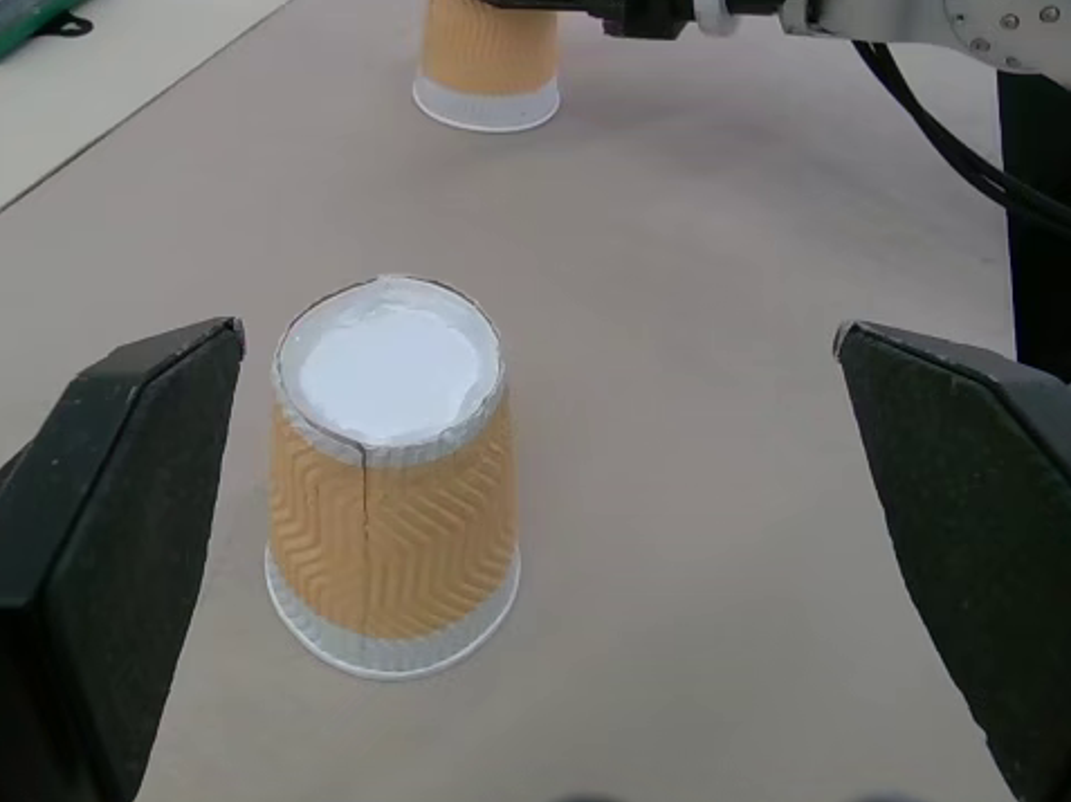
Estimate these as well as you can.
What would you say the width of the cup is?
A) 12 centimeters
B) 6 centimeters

B) 6 centimeters

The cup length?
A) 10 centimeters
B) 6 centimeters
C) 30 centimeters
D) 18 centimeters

A) 10 centimeters

